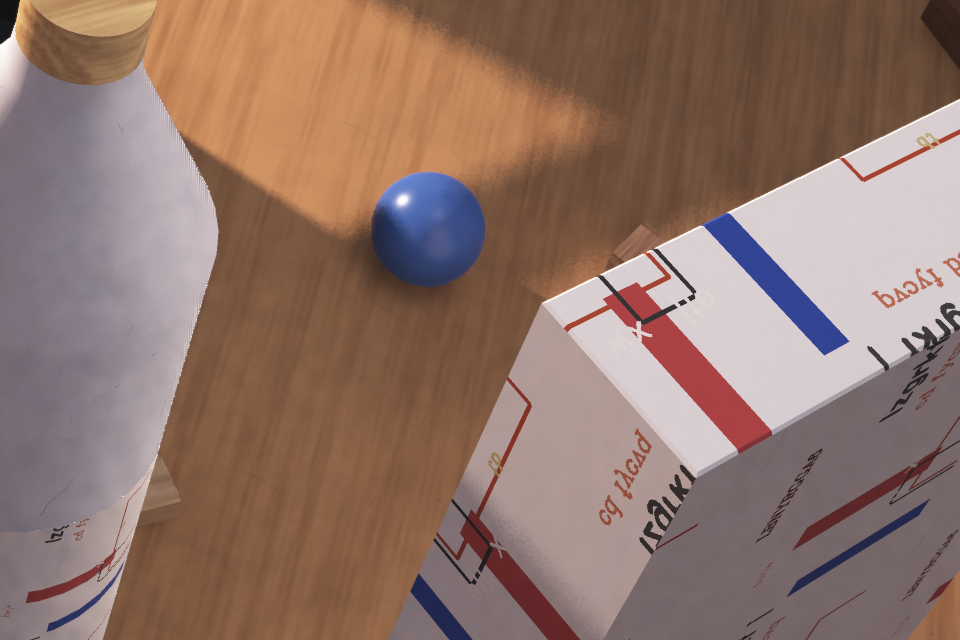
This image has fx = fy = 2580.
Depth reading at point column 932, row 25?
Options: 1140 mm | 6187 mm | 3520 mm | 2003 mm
1140 mm

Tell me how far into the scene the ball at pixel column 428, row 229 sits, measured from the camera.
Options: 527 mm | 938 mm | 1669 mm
938 mm

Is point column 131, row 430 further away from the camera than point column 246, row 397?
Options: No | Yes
No

